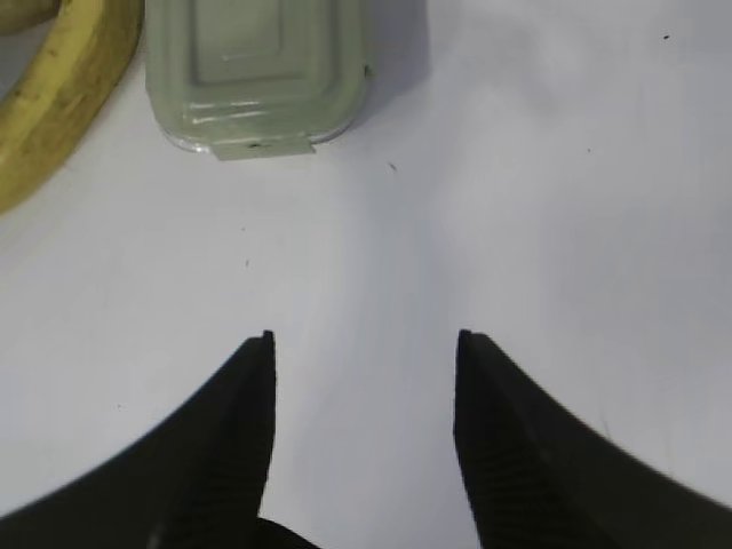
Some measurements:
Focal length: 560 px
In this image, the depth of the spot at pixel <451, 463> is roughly 288mm.
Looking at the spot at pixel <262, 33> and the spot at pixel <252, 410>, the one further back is the spot at pixel <262, 33>.
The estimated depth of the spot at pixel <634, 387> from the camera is 281mm.
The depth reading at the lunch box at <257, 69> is 252mm.
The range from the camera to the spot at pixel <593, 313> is 285mm.
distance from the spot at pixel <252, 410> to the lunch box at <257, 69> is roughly 191mm
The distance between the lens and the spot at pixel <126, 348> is 313mm.
